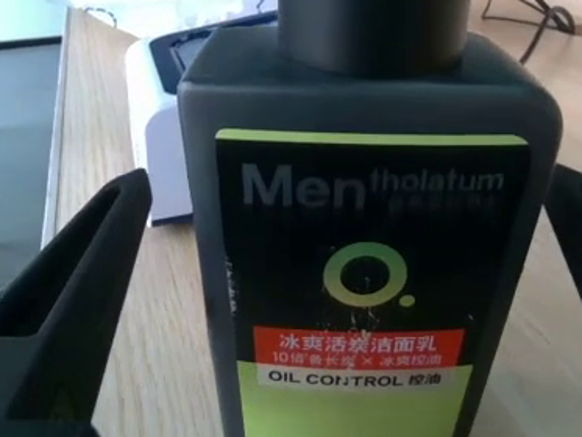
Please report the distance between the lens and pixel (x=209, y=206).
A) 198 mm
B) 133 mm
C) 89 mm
C)

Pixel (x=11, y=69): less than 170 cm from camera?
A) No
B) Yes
A)

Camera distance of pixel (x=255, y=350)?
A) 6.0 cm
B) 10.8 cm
B)

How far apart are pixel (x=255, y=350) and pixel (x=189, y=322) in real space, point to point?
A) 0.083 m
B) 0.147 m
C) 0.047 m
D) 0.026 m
A)

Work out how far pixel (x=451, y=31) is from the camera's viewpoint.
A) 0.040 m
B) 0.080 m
B)

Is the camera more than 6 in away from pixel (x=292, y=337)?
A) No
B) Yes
A)

